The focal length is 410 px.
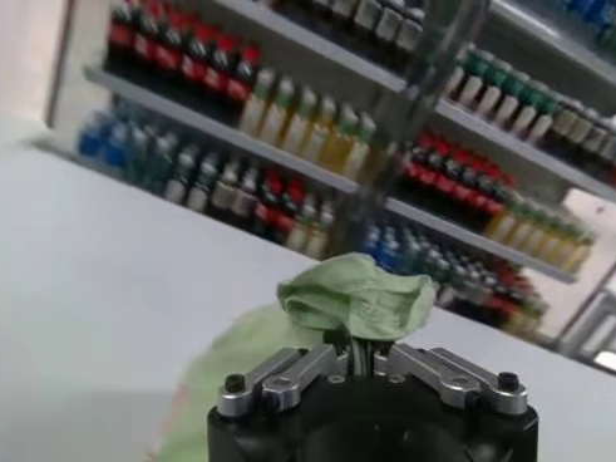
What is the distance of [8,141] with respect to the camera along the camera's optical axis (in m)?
0.54

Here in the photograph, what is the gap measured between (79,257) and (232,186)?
1.01 meters

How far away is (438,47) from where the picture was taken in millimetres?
1189

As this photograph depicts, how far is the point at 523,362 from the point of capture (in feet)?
2.12

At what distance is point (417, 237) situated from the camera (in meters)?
1.65

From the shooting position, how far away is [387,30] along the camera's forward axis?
1255 millimetres

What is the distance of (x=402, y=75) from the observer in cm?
132.0

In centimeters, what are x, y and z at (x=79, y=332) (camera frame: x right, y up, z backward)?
(-18.7, -8.3, -34.8)

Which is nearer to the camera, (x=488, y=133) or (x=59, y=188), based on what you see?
(x=59, y=188)

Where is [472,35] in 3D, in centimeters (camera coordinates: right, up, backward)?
(46.8, 55.4, -113.4)

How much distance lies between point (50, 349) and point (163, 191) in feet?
3.72

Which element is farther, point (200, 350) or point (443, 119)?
point (443, 119)

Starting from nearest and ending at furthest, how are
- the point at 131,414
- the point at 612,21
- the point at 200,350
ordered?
the point at 131,414 → the point at 200,350 → the point at 612,21

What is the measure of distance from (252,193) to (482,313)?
105.5cm

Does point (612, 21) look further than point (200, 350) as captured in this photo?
Yes

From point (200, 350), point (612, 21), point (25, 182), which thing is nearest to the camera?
point (200, 350)

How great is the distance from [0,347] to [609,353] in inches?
129.48

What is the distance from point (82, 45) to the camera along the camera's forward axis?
1373 millimetres

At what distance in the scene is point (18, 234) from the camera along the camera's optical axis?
0.41 metres

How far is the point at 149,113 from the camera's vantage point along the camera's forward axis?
1.52 metres

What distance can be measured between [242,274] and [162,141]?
0.99 metres

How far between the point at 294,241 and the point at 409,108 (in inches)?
23.54

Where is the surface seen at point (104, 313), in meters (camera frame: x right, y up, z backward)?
(-0.180, -0.073, -0.376)
